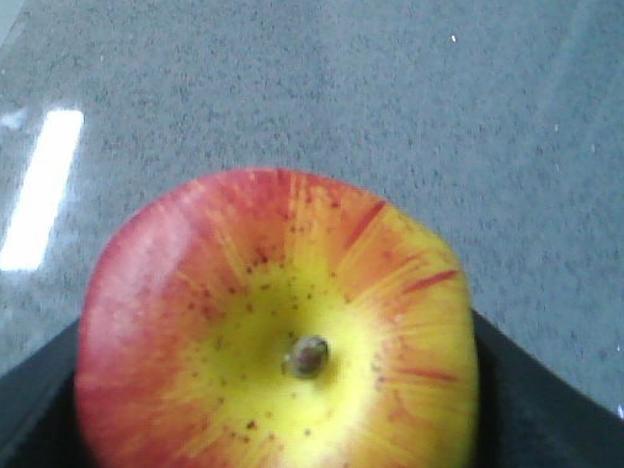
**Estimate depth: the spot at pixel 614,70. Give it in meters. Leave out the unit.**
0.553

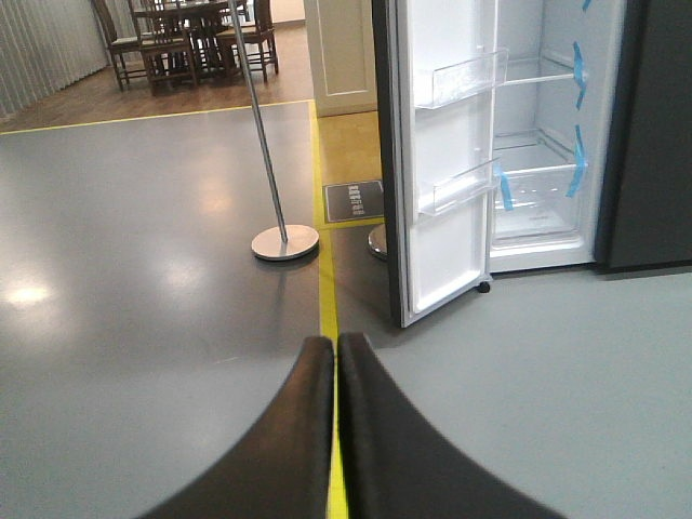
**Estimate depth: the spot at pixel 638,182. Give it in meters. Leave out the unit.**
1.619

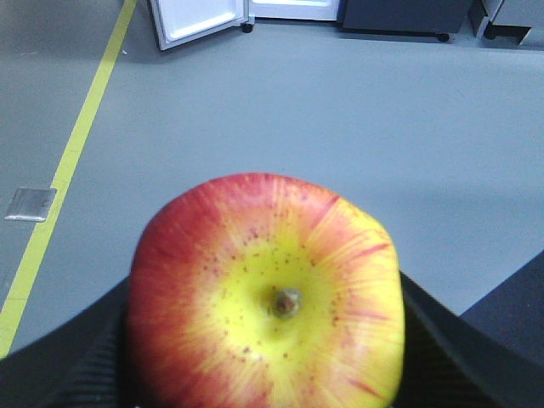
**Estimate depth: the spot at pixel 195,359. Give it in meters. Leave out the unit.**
0.088

